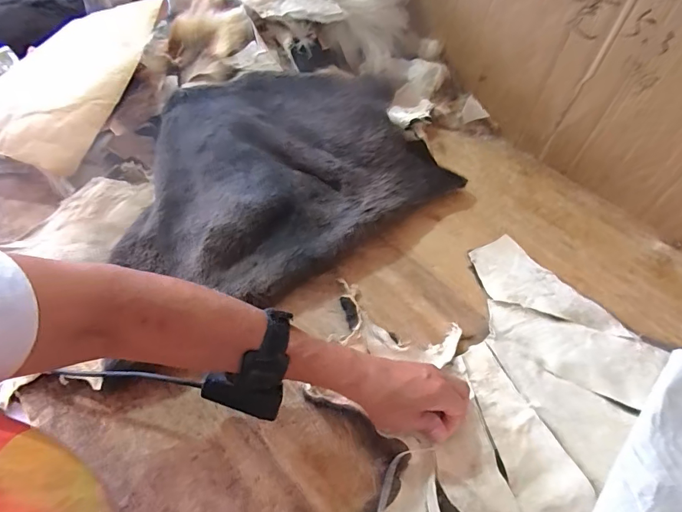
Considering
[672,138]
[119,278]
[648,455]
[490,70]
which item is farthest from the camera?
[490,70]

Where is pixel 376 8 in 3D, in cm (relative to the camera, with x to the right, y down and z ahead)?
(5.6, -38.8, 62.3)

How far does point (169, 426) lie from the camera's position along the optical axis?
14.61 inches

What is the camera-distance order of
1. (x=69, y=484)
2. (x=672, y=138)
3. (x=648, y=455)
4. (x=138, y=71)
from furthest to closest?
(x=138, y=71) > (x=672, y=138) > (x=648, y=455) > (x=69, y=484)

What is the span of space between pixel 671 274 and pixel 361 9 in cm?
58.8

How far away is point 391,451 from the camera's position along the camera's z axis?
0.352m

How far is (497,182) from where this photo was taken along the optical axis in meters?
0.625

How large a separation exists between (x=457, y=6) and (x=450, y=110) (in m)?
0.155

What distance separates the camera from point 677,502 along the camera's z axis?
0.334 m

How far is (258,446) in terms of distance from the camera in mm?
371

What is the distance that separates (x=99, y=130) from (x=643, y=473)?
0.714 metres

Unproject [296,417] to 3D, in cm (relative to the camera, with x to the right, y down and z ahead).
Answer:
(-4.4, 15.7, 38.7)

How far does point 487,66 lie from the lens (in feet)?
2.098

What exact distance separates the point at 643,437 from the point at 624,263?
0.254m

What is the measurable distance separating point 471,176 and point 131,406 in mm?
551

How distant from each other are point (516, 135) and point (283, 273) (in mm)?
479

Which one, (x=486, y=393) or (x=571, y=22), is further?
(x=571, y=22)

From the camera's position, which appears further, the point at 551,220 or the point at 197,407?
the point at 551,220

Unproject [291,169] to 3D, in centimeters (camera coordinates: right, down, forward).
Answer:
(-6.4, -11.1, 51.2)

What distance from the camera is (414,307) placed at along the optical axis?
47.6 centimetres

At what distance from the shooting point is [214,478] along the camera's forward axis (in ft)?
1.153

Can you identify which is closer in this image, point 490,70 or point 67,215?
point 67,215

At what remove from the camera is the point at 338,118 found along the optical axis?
56.0 cm
